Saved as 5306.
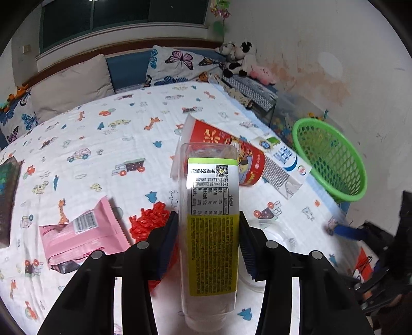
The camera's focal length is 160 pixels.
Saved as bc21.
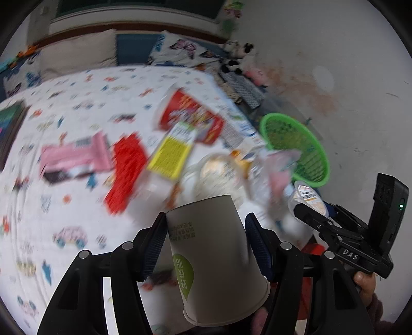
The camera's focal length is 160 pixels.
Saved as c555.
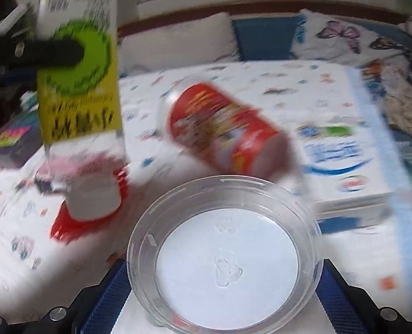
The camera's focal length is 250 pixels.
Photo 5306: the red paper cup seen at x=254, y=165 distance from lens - 7.7 in
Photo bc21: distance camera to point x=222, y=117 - 12.0 in
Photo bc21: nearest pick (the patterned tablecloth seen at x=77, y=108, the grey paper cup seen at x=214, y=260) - the grey paper cup
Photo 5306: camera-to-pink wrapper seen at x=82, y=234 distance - 4.9 in
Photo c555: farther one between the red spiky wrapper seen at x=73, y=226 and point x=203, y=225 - the red spiky wrapper seen at x=73, y=226
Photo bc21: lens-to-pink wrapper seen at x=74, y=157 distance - 6.5 in
